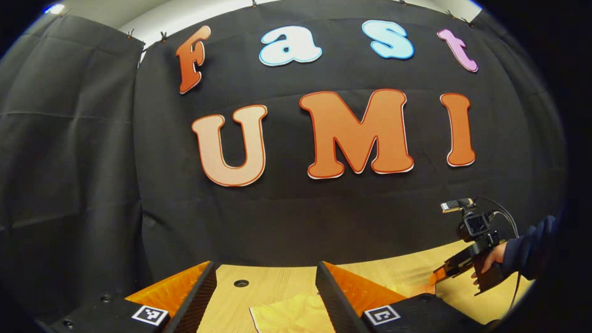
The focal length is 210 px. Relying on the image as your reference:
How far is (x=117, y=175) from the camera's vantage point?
23.84 inches

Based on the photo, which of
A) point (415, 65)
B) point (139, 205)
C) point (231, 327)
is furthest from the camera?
point (139, 205)

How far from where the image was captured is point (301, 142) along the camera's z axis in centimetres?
68.5

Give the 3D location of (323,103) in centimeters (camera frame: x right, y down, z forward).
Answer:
(9.7, -24.2, 64.8)

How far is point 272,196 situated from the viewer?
2.322ft

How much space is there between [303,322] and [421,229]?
557 millimetres

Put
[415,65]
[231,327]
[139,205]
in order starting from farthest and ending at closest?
1. [139,205]
2. [415,65]
3. [231,327]

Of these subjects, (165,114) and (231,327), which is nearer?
(231,327)

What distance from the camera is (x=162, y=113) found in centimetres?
71.2

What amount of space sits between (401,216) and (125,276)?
3.703 feet

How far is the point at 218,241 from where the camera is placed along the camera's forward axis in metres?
0.731

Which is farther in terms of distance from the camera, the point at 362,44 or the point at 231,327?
the point at 362,44

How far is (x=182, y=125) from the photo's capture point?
709mm

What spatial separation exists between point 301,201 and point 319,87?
461 millimetres

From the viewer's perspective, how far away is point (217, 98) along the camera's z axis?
693 mm

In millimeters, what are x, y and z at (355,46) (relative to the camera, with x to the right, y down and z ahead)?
(241, -510, 610)

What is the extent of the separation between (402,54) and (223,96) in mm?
718

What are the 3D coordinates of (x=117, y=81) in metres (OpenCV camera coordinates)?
(-0.845, -0.512, 0.612)

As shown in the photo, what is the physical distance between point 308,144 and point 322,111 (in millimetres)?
133

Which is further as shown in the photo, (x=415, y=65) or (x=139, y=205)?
(x=139, y=205)

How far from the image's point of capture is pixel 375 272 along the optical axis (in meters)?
0.596

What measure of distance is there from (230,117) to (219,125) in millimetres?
56

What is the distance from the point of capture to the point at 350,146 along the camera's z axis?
64.6 centimetres
